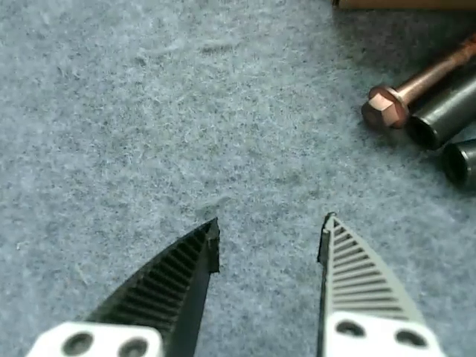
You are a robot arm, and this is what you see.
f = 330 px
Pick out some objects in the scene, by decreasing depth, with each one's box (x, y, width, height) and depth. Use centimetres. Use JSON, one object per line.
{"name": "copper hex bolt", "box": [361, 33, 115, 96], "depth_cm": 13.4}
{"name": "black metal tube", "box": [441, 139, 35, 50], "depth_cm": 13.2}
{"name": "black metal tube", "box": [407, 71, 69, 79], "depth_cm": 13.0}

